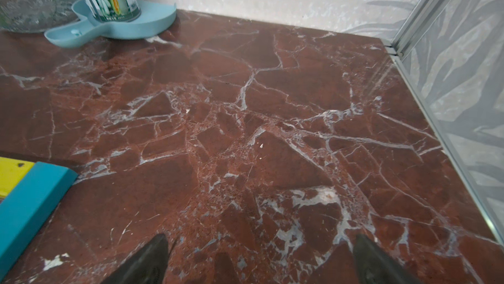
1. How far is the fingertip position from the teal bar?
Around 7.5 inches
